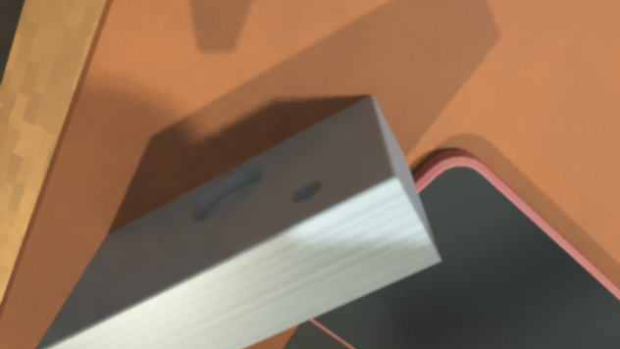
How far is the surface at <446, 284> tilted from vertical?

90°

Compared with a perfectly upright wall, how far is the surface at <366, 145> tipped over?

0°

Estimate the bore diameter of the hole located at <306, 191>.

0.7cm

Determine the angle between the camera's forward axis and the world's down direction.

24°

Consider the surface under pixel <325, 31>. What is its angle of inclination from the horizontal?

0°

